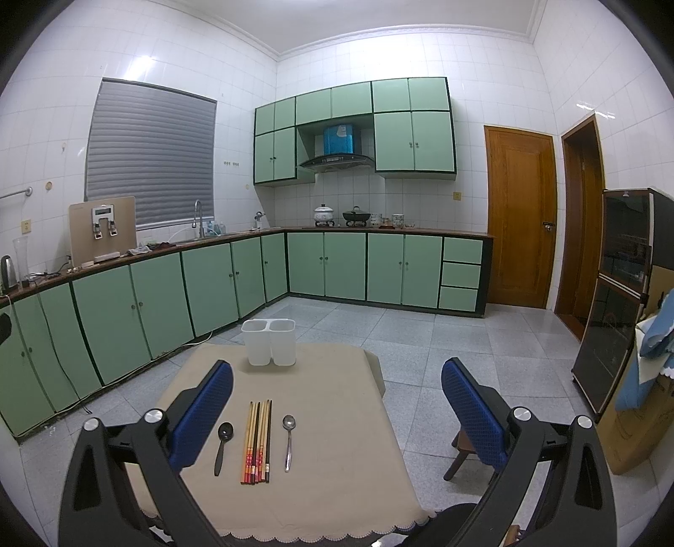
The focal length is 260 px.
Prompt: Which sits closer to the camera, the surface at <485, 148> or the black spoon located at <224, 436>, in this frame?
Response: The black spoon located at <224, 436>

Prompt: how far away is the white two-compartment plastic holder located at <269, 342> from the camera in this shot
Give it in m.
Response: 0.699 m

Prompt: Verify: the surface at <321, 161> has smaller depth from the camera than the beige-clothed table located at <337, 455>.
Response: No

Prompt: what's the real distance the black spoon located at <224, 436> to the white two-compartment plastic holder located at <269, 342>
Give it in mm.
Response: 310 mm

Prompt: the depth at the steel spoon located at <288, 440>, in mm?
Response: 454 mm

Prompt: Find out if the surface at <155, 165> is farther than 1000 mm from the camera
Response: Yes

